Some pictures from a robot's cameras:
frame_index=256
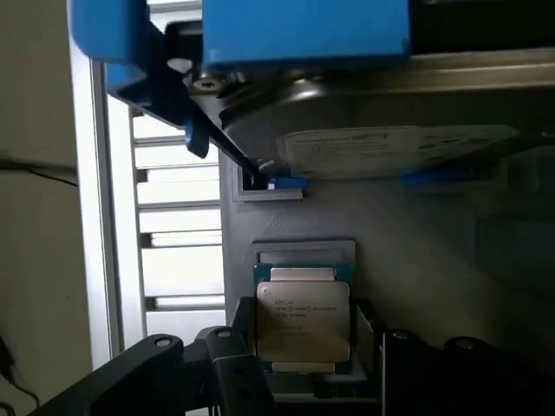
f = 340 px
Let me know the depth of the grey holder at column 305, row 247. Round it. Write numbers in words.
nineteen centimetres

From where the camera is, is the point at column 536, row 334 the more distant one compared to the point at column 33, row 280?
nope

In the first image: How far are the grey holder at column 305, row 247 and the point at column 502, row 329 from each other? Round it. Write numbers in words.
twelve centimetres

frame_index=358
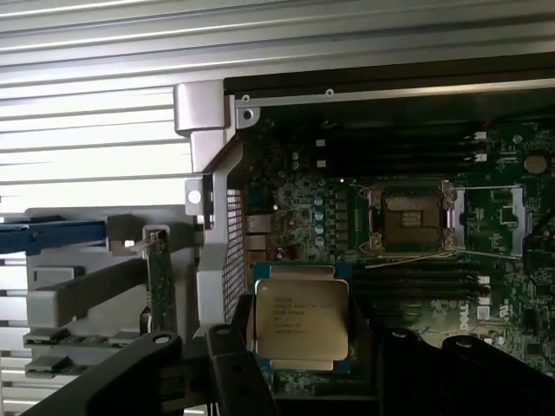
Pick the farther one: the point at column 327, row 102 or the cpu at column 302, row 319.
the point at column 327, row 102

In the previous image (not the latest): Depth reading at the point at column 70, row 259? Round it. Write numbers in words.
one hundred seven centimetres

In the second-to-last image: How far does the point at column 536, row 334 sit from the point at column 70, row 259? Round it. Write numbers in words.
one hundred twenty centimetres

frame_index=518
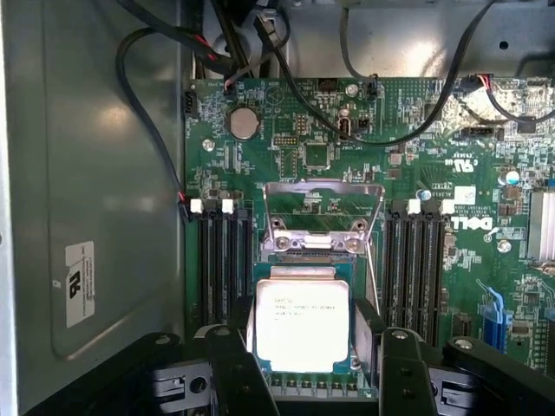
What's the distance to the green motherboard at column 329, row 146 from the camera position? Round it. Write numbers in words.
twenty-two centimetres

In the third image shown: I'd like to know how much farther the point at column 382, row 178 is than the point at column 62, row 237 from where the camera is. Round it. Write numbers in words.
ten centimetres

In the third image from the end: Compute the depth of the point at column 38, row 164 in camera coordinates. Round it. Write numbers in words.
one hundred eight centimetres

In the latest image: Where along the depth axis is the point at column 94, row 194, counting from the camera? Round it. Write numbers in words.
fourteen centimetres

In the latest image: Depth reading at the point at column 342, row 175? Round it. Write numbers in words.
twenty-two centimetres

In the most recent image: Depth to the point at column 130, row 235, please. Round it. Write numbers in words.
seventeen centimetres

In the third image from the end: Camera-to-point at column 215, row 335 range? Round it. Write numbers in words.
eleven centimetres

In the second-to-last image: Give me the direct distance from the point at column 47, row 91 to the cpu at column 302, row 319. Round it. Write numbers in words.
forty-four centimetres

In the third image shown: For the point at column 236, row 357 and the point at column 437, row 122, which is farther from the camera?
the point at column 437, row 122

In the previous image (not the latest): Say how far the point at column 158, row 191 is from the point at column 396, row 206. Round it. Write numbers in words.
twenty-six centimetres

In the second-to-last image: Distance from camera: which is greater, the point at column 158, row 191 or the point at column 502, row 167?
the point at column 158, row 191

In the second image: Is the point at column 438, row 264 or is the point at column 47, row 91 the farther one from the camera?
the point at column 47, row 91

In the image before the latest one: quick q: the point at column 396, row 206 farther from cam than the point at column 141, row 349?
yep

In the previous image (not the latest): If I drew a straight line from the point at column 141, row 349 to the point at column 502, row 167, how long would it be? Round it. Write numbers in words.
thirty-five centimetres

